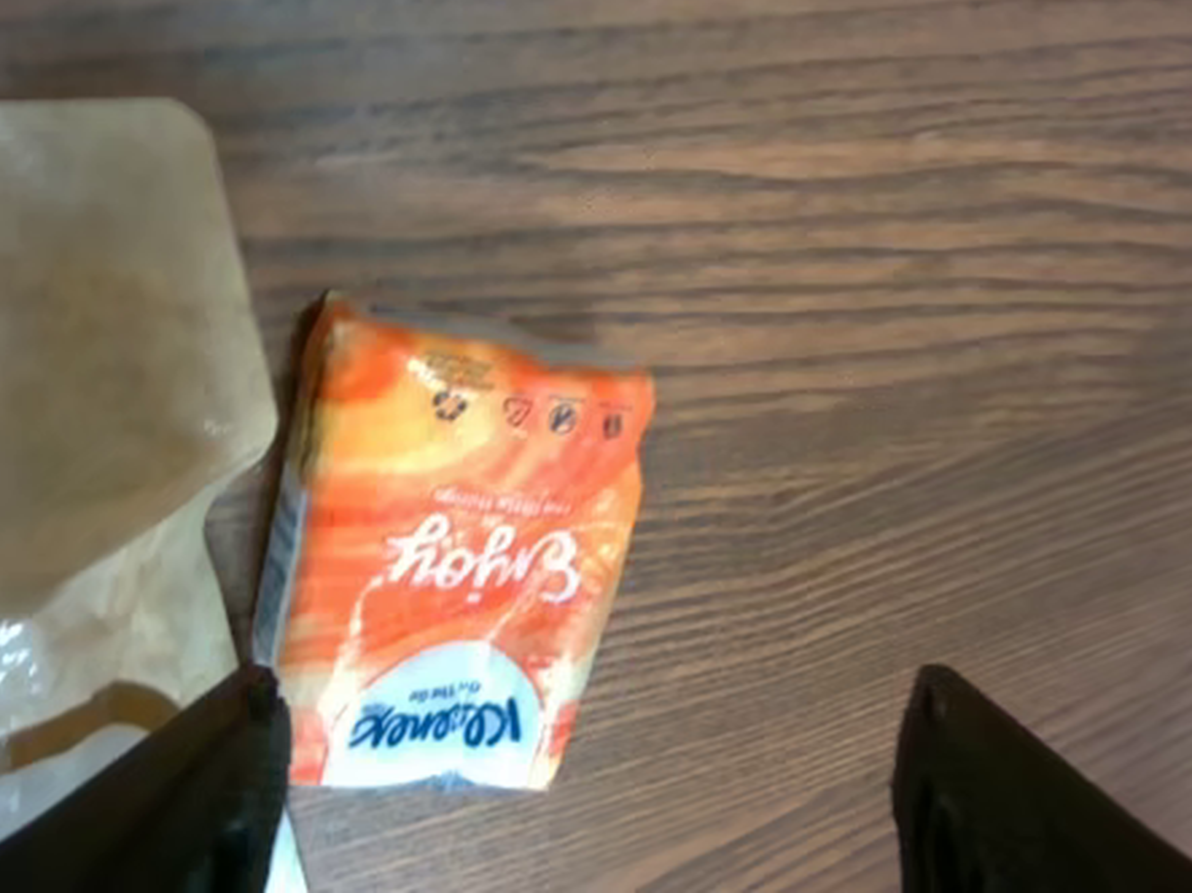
Q: Tell me if the orange packet at [456, 512] would slide into a 8.1 cm opening without touching the sides. Answer yes or no.
A: Yes
Q: What's the distance to the orange packet at [456, 512] from the camera position? Give it in cm. Leave out the unit.
A: 13.5
